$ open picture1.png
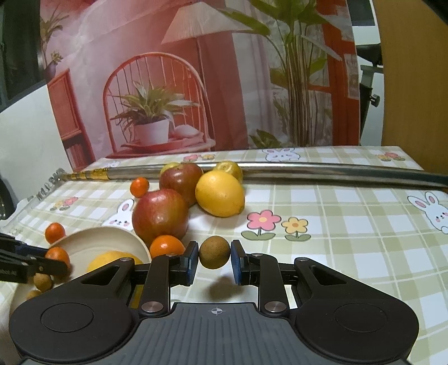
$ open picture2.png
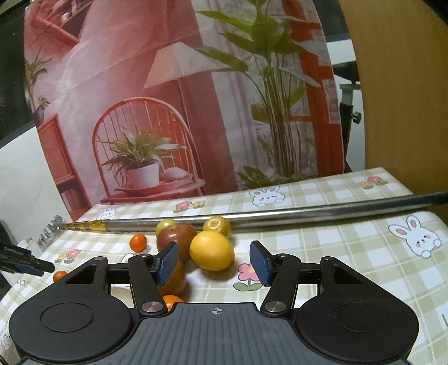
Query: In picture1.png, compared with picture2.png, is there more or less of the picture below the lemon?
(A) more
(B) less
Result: (A)
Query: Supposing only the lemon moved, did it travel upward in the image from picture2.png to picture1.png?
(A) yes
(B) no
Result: (A)
